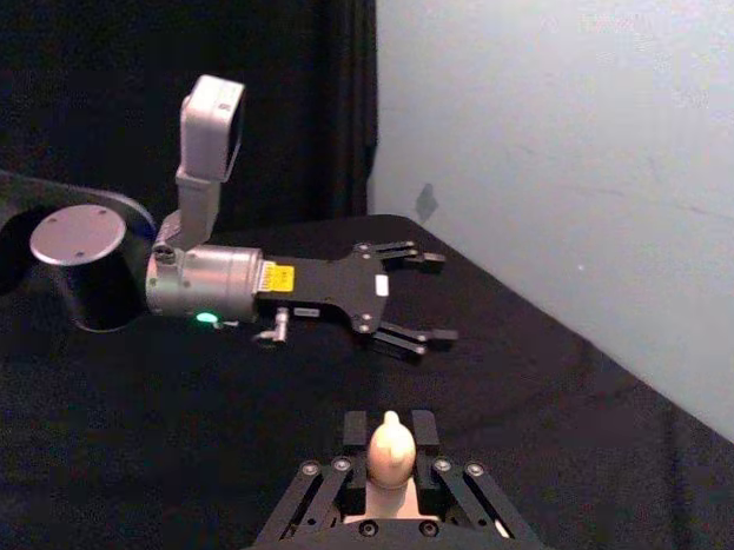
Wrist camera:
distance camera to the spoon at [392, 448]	141 millimeters
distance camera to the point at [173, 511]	318 millimeters
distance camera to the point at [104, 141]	782 millimeters
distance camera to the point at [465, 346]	509 millimeters
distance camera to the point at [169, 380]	437 millimeters
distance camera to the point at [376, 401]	431 millimeters
